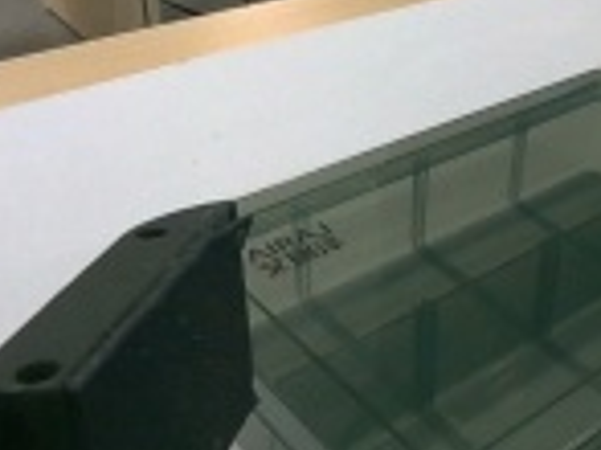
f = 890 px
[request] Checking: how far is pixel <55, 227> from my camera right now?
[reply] The depth is 351 millimeters.
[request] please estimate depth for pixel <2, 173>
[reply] 383 millimeters from the camera.
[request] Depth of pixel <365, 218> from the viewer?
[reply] 304 millimeters.
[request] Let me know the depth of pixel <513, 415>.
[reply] Looks like 255 millimeters.
